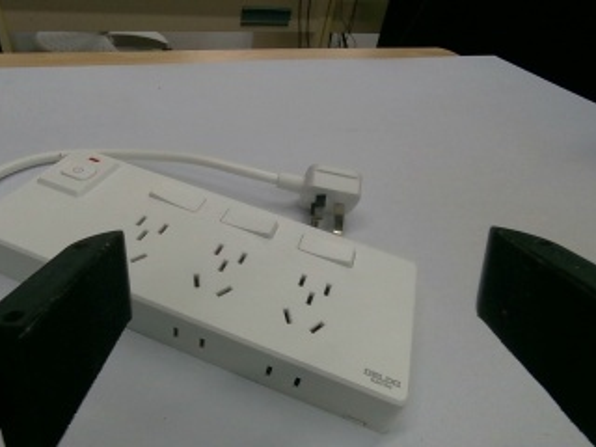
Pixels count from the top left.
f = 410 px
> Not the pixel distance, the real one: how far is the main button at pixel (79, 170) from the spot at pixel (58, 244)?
approx. 5.7 cm
